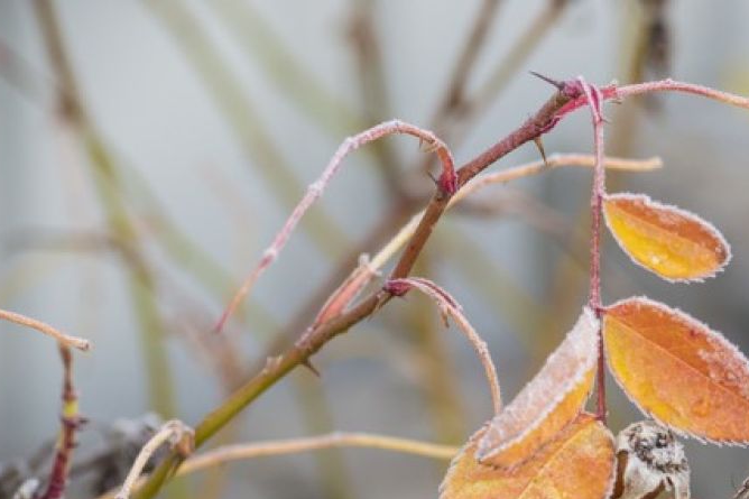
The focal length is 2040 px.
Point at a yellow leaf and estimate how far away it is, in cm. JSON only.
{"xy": [544, 399], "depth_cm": 24.3}
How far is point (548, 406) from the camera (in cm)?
24.1
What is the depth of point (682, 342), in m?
0.260
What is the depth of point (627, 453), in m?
0.253
